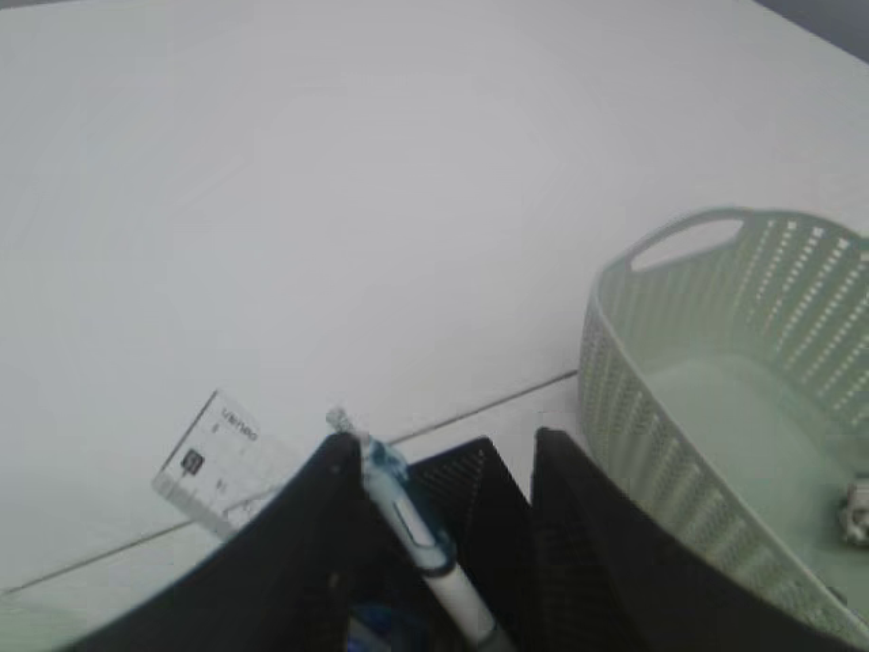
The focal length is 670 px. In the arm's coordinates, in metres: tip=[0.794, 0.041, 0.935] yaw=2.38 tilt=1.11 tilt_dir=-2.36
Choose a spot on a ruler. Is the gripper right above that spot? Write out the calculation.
Ruler: pixel (217, 461)
Spot straight below the gripper: below the image
Error right in the image ≈ -0.055 m
Error up in the image ≈ 0.027 m
Image right, in the arm's axes = (cos(yaw), sin(yaw)) = (cos(2.38), sin(2.38)) = (-0.724, 0.690)
Image up, in the arm's axes = (-sin(yaw), cos(yaw)) = (-0.690, -0.724)
Move = error right × image right + error up × image up = -0.055 × (-0.724, 0.690) + 0.027 × (-0.690, -0.724) = (0.021, -0.057) m
Target = tip + move = (0.794, 0.041) + (0.021, -0.057) = (0.815, -0.016) m
Length of the move = √(0.021² + (-0.057)²) = 0.061 m
Lined up (within 0.02 m)? 0.061 ≥ 0.02, so no
